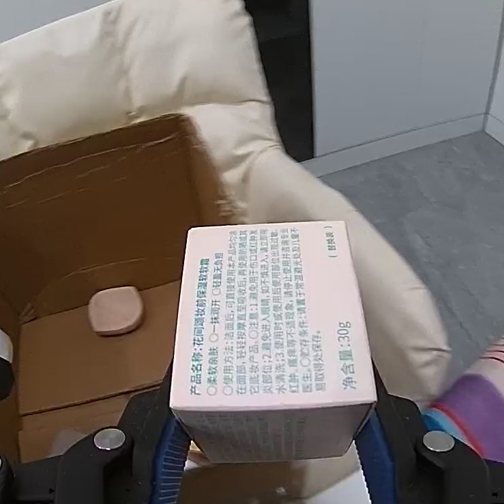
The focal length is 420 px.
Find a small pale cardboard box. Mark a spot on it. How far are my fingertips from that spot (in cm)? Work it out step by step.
Where the fingertips would meet: pixel (270, 367), depth: about 12.9 cm
Small pale cardboard box: pixel (272, 365), depth: about 8.5 cm
Ahead = object depth - fingertip depth = 8.5 - 12.9 = -4.4 cm
Right of the fingertips: about 0.0 cm
Down from the fingertips: about -1.3 cm
Distance = sqrt(ahead^2 + right^2 + down^2) = sqrt((-4.4)^2 + 0.0^2 + (-1.3)^2) = 4.6 cm
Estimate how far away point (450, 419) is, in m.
0.318
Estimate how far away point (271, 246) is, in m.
0.103
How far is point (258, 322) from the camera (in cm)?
9.1
